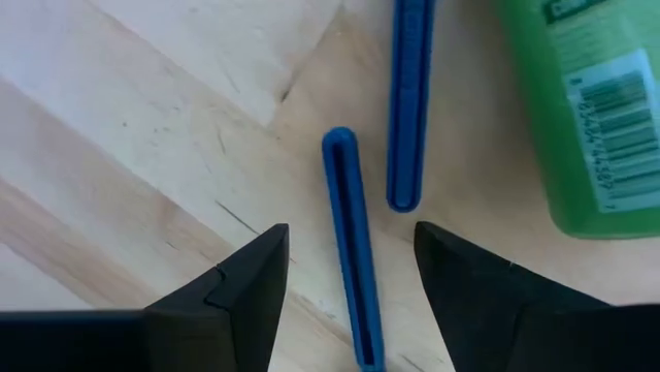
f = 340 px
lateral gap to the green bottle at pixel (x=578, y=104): right by 0.04 meters
